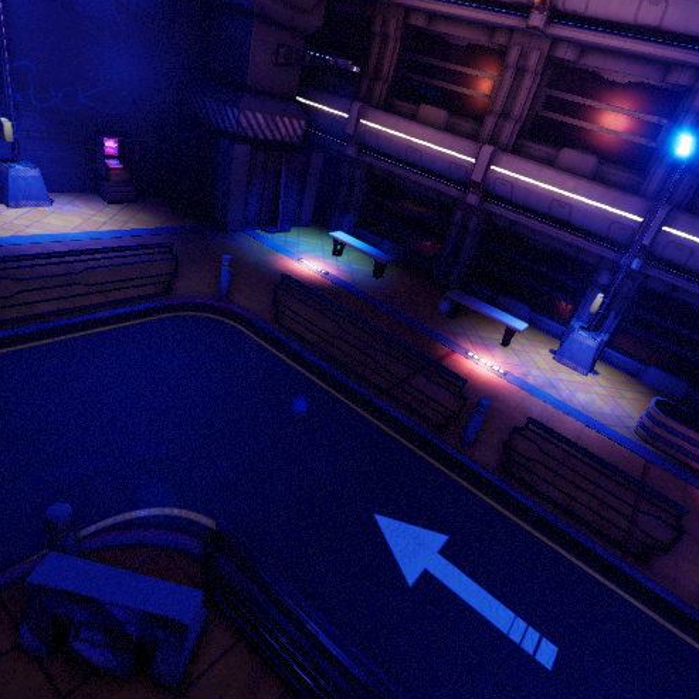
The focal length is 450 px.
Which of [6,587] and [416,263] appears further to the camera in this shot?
[416,263]

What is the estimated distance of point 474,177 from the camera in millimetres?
13387

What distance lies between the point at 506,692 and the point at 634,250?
10.5 m

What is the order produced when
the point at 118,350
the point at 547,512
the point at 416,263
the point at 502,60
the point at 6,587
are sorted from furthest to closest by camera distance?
the point at 416,263, the point at 502,60, the point at 118,350, the point at 547,512, the point at 6,587

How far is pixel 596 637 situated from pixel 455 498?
8.65 feet

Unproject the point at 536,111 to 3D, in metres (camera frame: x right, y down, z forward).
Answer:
(5.55, -7.02, 12.97)

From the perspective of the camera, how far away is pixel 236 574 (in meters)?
5.49

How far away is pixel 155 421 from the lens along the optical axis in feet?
24.9

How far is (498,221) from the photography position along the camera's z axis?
1430cm

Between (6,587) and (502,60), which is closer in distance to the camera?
(6,587)

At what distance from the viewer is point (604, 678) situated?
546 cm

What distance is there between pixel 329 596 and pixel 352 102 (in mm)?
15110

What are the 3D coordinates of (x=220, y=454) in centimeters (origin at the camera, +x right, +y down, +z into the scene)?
(-199, 165, 730)

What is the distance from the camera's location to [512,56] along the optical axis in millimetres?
12554

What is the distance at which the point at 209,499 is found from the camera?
6540 mm

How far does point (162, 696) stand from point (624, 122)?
15091 mm

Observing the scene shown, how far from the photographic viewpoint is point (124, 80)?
14.5 m

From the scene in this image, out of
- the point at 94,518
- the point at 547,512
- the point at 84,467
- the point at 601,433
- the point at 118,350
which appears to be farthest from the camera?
the point at 601,433

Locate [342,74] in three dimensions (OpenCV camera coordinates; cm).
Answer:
(-20, -1020, 1688)

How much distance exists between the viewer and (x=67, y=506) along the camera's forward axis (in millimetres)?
4620

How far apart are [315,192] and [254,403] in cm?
1140

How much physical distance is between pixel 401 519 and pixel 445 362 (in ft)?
16.6

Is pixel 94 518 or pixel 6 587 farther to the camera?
pixel 94 518
